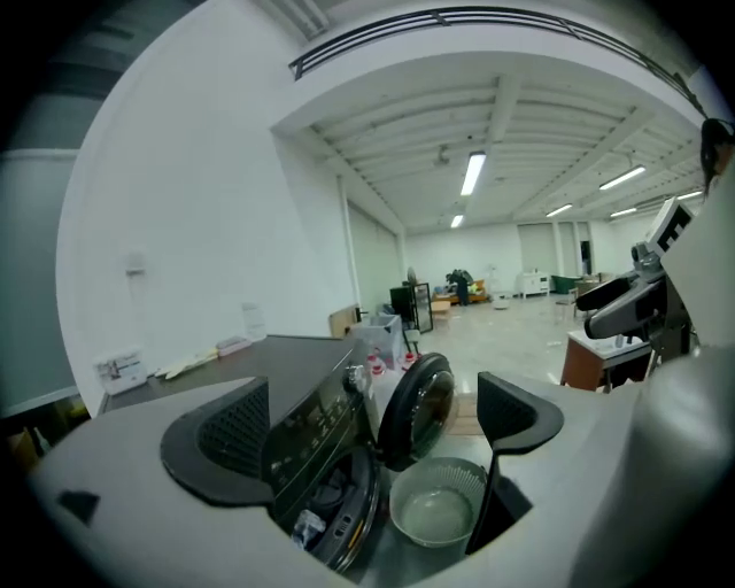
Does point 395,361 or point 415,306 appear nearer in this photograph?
point 395,361

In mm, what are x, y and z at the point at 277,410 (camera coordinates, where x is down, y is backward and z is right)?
(168, -204, -137)

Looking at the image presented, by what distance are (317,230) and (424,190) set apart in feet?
8.426

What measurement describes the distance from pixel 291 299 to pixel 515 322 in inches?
160.87

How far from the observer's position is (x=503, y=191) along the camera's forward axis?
2967mm

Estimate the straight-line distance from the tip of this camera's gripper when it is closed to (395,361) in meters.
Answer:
1.738

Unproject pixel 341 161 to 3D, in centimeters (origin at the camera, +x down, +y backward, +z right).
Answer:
(-175.2, -195.8, -40.9)

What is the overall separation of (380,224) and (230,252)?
3.824 m

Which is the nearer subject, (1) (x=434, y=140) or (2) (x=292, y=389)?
(2) (x=292, y=389)

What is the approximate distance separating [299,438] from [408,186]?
142.32 inches

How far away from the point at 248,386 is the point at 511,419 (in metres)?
0.136

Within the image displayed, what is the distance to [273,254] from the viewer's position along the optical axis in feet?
3.659

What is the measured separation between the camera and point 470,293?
513.9cm

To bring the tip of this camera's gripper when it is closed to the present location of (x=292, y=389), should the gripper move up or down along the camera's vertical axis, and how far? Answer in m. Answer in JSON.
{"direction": "down", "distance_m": 0.109}

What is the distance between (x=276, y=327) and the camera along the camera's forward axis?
3.565 feet

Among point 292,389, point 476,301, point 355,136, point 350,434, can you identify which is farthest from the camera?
point 476,301

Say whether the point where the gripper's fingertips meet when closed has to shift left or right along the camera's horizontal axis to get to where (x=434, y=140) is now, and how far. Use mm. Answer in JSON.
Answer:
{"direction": "right", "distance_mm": 764}

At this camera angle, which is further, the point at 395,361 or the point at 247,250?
the point at 395,361

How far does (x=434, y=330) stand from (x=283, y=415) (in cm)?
375.9

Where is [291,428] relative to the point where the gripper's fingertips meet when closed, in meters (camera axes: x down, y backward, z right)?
(0.134, -0.083, -0.121)

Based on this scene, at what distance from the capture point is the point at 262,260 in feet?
3.357

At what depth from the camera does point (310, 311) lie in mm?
1429

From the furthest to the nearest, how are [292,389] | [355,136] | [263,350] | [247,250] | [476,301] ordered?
[476,301] > [355,136] > [247,250] > [263,350] > [292,389]

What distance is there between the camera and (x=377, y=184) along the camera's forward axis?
2.814m

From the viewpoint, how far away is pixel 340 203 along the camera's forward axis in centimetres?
210.1

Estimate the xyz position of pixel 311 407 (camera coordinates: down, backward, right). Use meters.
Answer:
(0.180, -0.240, -0.097)

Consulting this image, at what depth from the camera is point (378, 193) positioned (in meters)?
3.178
